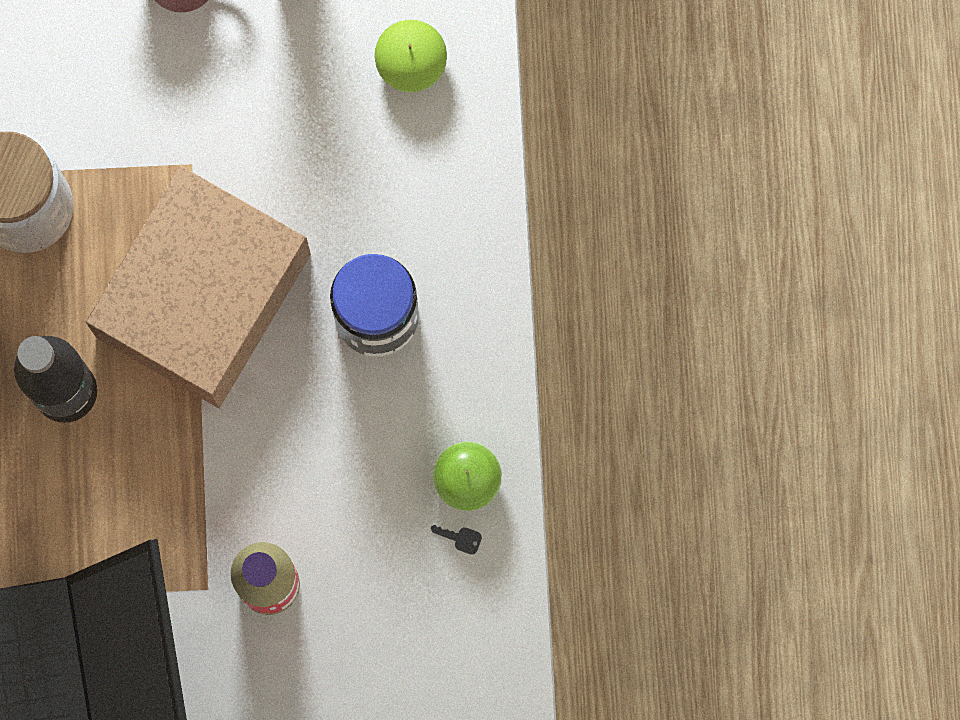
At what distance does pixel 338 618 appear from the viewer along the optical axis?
3320 millimetres

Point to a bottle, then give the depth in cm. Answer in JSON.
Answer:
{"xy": [55, 378], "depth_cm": 317.9}

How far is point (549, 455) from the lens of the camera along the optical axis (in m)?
4.263

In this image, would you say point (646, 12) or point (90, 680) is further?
point (646, 12)

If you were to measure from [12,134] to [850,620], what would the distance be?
1.410m

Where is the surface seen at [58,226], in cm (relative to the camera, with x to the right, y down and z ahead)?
(-39.0, -12.4, 333.0)

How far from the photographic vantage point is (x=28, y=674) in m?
3.299

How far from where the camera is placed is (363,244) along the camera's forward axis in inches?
132.77

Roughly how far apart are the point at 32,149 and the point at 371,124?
1.114 ft

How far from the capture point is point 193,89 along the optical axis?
339.5cm

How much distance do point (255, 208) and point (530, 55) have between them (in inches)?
43.62

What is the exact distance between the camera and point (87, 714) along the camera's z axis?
129.68 inches

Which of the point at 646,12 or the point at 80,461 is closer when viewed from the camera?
the point at 80,461

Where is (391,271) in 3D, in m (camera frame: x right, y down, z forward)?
(-0.080, -0.080, 3.239)

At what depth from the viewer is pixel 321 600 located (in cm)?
332.2

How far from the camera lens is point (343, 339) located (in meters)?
3.343

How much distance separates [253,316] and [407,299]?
0.146 metres
